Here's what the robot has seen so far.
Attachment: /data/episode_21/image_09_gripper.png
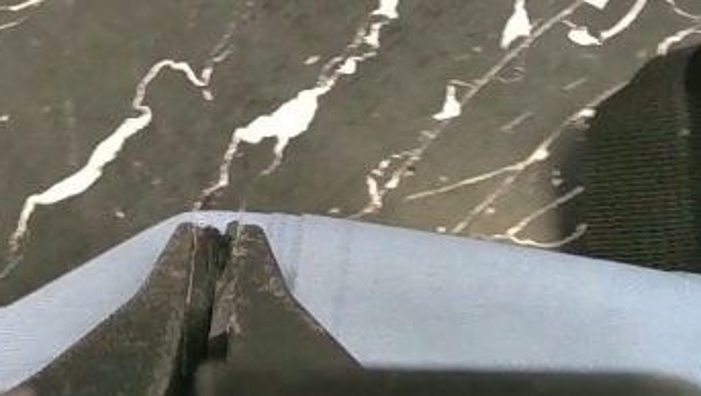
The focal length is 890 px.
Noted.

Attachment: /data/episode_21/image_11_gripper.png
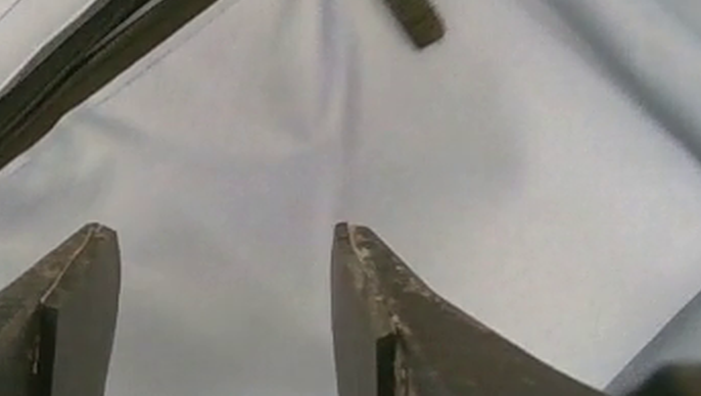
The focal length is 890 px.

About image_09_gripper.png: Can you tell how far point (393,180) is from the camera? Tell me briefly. The distance from the camera to point (393,180) is 11.1 inches.
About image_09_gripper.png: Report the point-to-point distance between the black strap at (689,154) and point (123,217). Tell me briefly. The black strap at (689,154) and point (123,217) sit about 6.7 inches from each other.
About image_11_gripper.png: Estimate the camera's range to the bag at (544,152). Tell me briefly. The range from the camera to the bag at (544,152) is 8.6 inches.
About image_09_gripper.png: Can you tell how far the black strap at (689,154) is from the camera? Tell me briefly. The range from the camera to the black strap at (689,154) is 9.5 inches.
